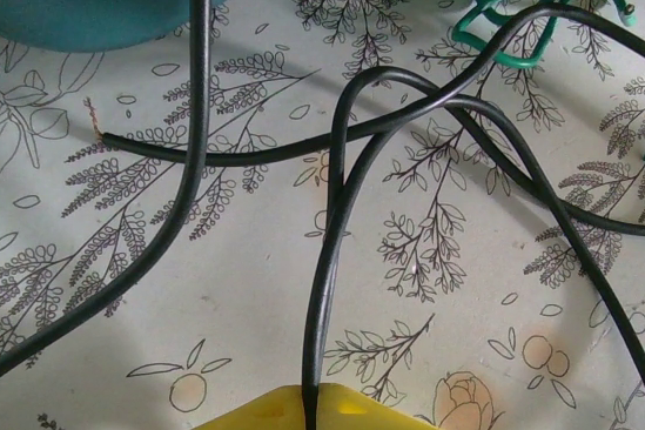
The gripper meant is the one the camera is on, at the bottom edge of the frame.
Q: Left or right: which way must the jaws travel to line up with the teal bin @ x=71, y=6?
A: left
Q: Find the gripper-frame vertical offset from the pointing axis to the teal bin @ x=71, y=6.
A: up by 3.0in
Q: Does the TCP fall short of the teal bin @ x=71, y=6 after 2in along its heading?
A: nope
